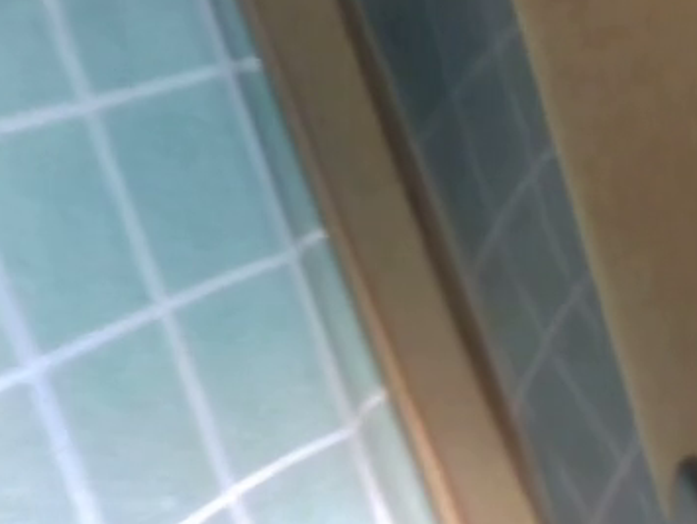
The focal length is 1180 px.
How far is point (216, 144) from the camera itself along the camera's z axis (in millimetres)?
310

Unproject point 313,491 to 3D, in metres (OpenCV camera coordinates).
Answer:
(-0.010, 0.063, 0.322)

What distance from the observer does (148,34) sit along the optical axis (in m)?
0.298

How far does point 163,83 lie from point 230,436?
9.1 cm

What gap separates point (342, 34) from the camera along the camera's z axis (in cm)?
30.4

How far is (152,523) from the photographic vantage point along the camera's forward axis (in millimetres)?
279

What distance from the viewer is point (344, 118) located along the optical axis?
12.40 inches

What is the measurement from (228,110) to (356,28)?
0.135ft

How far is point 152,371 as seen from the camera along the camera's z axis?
284mm

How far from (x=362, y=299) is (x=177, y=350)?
6.5 centimetres

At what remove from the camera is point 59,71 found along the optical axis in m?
0.275

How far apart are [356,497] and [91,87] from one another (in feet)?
0.444

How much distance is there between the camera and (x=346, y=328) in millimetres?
339

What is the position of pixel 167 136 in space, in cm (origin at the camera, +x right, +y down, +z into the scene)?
(-4.5, -3.1, 29.7)

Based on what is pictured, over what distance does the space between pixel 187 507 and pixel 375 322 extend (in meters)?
0.080

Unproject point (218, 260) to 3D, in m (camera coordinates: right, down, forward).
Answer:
(-0.033, 0.000, 0.304)

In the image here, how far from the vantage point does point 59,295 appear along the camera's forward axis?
0.266 meters
